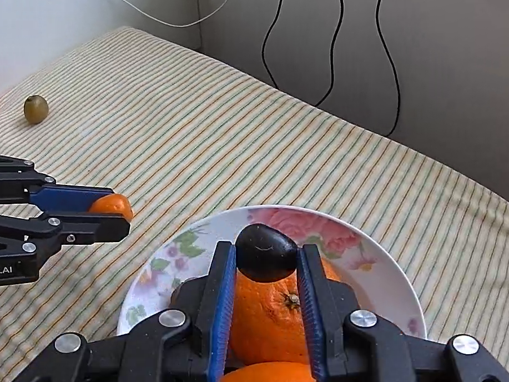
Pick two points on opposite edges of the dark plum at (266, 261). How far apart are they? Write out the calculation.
Actual size ≈ 2.1 cm
Opposite edges: (266, 225), (266, 282)
Size in pixels = 282 - 225 = 57 px
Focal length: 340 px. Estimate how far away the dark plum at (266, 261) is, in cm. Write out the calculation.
Distance from the camera = focal length × actual size / size in pixels = 340 × 2.1 / 57 = 12.5 cm
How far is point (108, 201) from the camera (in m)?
0.194
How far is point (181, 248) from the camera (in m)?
0.212
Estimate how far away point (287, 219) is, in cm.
23.1
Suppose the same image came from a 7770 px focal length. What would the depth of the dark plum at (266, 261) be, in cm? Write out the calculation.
Distance from the camera = focal length × actual size / size in pixels = 7770 × 2.1 / 57 = 286.3 cm
